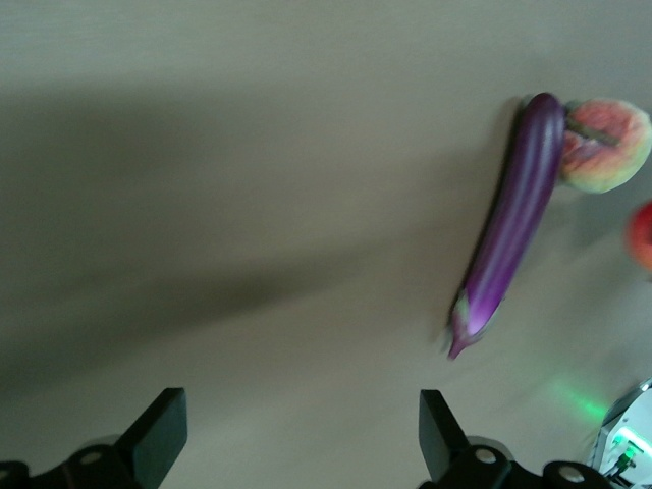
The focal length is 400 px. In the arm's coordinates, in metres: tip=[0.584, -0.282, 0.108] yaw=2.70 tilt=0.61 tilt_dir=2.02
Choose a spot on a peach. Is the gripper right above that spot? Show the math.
Peach: at (608, 146)
Spot straight below the gripper: (228, 278)
Offset right in the image ≈ 0.299 m
Offset up in the image ≈ 0.061 m
Image right, in the arm's axes = (cos(yaw), sin(yaw)) = (cos(2.70), sin(2.70)) = (-0.904, 0.427)
Image up, in the arm's axes = (-sin(yaw), cos(yaw)) = (-0.427, -0.904)
Move = offset right × image right + offset up × image up = 0.299 × (-0.904, 0.427) + 0.061 × (-0.427, -0.904) = (-0.296, 0.073) m
Goal = tip + move = (0.584, -0.282) + (-0.296, 0.073) = (0.288, -0.209) m
Distance to move = √((-0.296)² + 0.073²) = 0.305 m
Lined up (within 0.02 m)? 0.305 ≥ 0.02, so no
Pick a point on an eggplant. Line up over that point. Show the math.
Eggplant: at (509, 219)
Spot straight below the gripper: (228, 278)
Offset right in the image ≈ 0.238 m
Offset up in the image ≈ 0.000 m
Image right, in the arm's axes = (cos(yaw), sin(yaw)) = (cos(2.70), sin(2.70)) = (-0.904, 0.427)
Image up, in the arm's axes = (-sin(yaw), cos(yaw)) = (-0.427, -0.904)
Move = offset right × image right + offset up × image up = 0.238 × (-0.904, 0.427) + 0.000 × (-0.427, -0.904) = (-0.215, 0.102) m
Goal = tip + move = (0.584, -0.282) + (-0.215, 0.102) = (0.369, -0.180) m
Distance to move = √((-0.215)² + 0.102²) = 0.238 m
Already lined up (within 0.02 m)? 0.238 ≥ 0.02, so no
